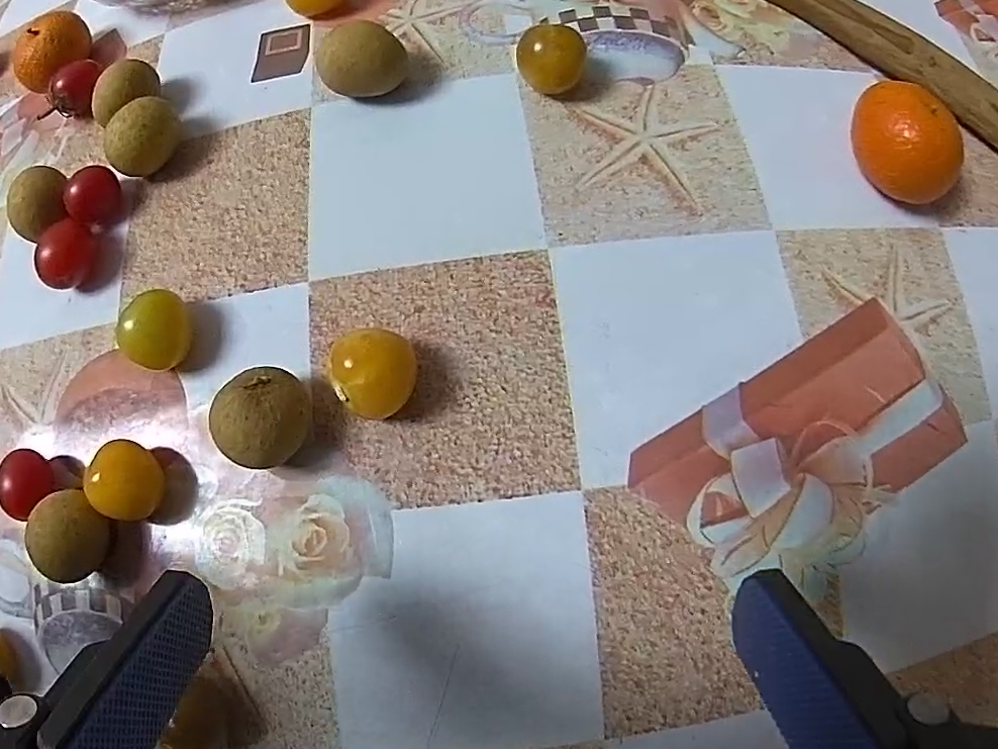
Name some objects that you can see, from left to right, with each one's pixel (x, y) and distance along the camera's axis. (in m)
- orange fruit: [52, 40]; 0.175 m
- red cherry tomato: [65, 254]; 0.161 m
- red cherry tomato: [93, 195]; 0.168 m
- yellow cherry tomato: [123, 480]; 0.143 m
- yellow cherry tomato: [155, 331]; 0.150 m
- yellow cherry tomato: [373, 371]; 0.141 m
- yellow cherry tomato: [551, 58]; 0.158 m
- orange fruit: [907, 144]; 0.134 m

